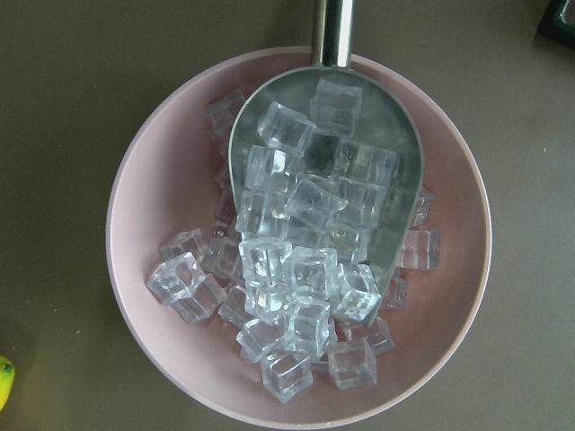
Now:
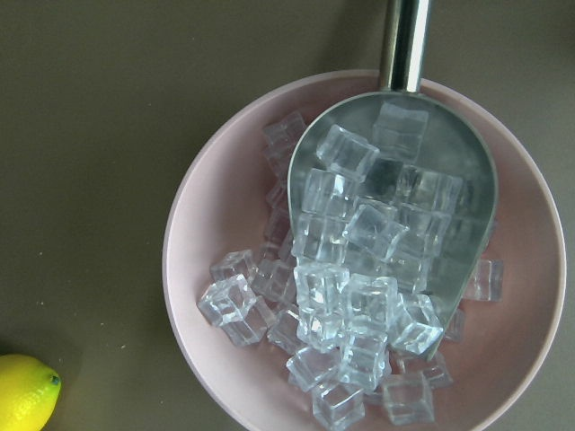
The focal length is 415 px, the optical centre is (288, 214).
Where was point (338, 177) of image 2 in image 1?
[278, 153]
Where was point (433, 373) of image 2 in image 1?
[377, 340]
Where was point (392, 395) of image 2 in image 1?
[338, 362]
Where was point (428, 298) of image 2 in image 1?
[368, 267]
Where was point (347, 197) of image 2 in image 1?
[288, 173]
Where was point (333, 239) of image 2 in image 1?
[276, 214]
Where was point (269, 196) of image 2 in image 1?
[218, 176]
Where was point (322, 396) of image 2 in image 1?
[272, 366]
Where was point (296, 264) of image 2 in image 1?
[242, 239]
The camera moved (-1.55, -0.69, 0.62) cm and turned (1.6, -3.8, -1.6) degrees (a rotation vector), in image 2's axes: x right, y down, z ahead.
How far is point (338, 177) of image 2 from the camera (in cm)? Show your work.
Match in image 1: (278, 153)
Lens distortion: small
With the camera's turn undone = (278, 153) rotated by (-1.6, 3.8, 1.6) degrees = (307, 165)
Disparity in x = 307 − 338 = -31 px
Pixels from centre = 307 − 288 = 19 px
Depth = (focal length × move right − pixels from centre × move ahead) / disparity = (415 × (-1.55) − 19 × 0.62) / (-31) = (-643.25 − 11.78) / (-31) = -655.03 / (-31) = 21.1 cm
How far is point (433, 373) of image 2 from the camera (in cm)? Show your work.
Match in image 1: (377, 340)
Lens distortion: small
With the camera's turn undone = (377, 340) rotated by (-1.6, 3.8, 1.6) degrees = (403, 358)
Disparity in x = 403 − 433 = -30 px
Pixels from centre = 403 − 288 = 115 px
Depth = (focal length × move right − pixels from centre × move ahead) / disparity = (415 × (-1.55) − 115 × 0.62) / (-30) = (-643.25 − 71.3) / (-30) = -714.55 / (-30) = 23.8 cm
